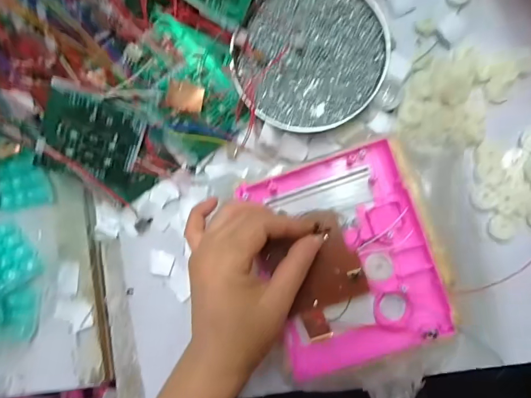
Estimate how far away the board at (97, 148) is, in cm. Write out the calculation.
Opposite edges: (46, 100), (155, 179)
Actual size ≈ 11.6 cm
Apparent size = √((155 - 46)² + (179 - 100)²) = 135 px
Focal length ≈ 350 px
Distance from the camera = focal length × actual size / apparent size = 350 × 11.6 / 135 = 30.1 cm
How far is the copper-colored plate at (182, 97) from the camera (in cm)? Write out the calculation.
Opposite edges: (165, 97), (204, 97)
Actual size ≈ 3.4 cm
Apparent size = 204 - 165 = 39 px
Distance from the camera = focal length × actual size / apparent size = 350 × 3.4 / 39 = 30.5 cm
